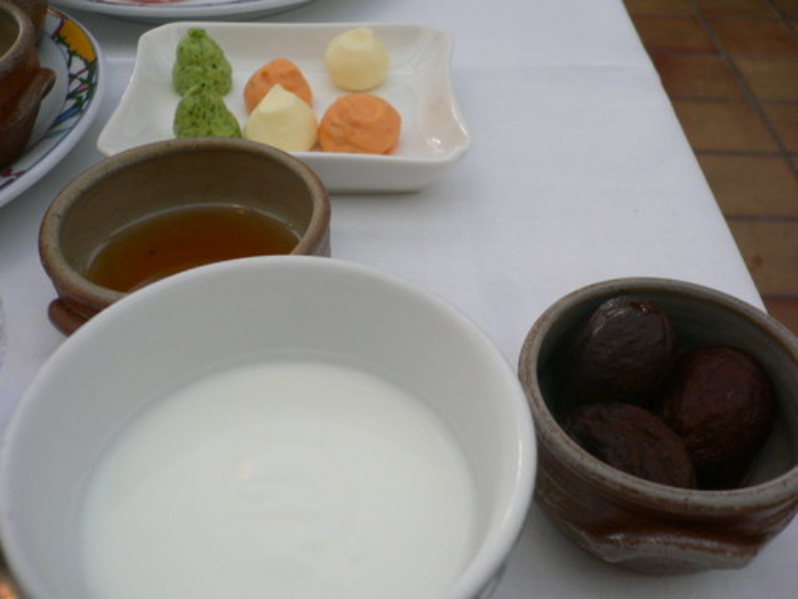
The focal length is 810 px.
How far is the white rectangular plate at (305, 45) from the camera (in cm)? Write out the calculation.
Opposite edges: (99, 134), (470, 136)
Physical span ≈ 18.5 cm
Apparent span = √((470 − 99)² + (136 − 134)²) = 371 px
Depth = focal length × physical span ÷ apparent span = 810 × 18.5 ÷ 371 = 40.4 cm
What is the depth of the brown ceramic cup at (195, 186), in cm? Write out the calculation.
Opposite edges: (40, 259), (317, 175)
Physical span ≈ 10.3 cm
Apparent span = √((317 − 40)² + (259 − 175)²) = 289 px
Depth = focal length × physical span ÷ apparent span = 810 × 10.3 ÷ 289 = 28.9 cm
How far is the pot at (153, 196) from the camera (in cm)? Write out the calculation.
Opposite edges: (40, 262), (318, 177)
Physical span ≈ 10.3 cm
Apparent span = √((318 − 40)² + (262 − 177)²) = 291 px
Depth = focal length × physical span ÷ apparent span = 810 × 10.3 ÷ 291 = 28.7 cm
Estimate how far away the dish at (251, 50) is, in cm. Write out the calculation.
Opposite edges: (98, 136), (469, 134)
Physical span ≈ 18.5 cm
Apparent span = √((469 − 98)² + (136 − 134)²) = 371 px
Depth = focal length × physical span ÷ apparent span = 810 × 18.5 ÷ 371 = 40.4 cm
